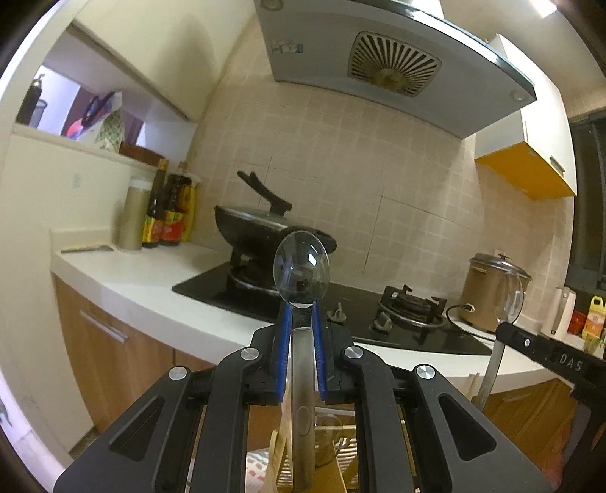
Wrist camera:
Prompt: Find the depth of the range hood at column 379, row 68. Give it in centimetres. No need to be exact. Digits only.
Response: 59

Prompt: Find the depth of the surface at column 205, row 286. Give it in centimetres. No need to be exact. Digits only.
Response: 44

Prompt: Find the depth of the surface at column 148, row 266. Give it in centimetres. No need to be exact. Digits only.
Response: 45

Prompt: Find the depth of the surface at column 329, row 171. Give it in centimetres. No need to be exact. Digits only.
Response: 84

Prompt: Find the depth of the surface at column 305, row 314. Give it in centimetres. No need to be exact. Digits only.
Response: 12

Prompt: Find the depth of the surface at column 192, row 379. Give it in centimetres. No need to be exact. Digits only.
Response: 7

